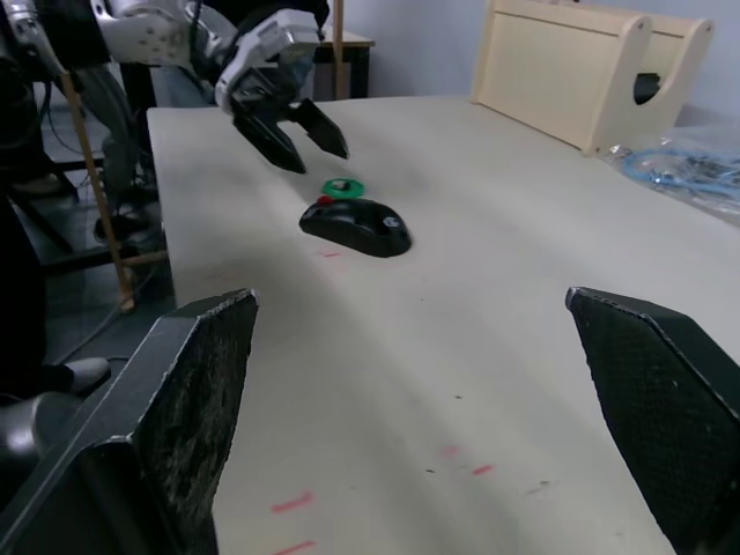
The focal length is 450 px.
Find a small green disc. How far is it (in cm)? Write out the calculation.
Position in the image: (340, 187)
Endpoints: (323, 188), (363, 188)
Apparent size = 363 - 323 = 40 px
Actual size ≈ 4.4 cm
Distance from the camera = focal length × actual size / apparent size = 450 × 4.4 / 40 = 49.5 cm
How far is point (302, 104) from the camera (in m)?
0.46
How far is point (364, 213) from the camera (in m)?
0.40
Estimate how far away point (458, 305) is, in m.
0.35
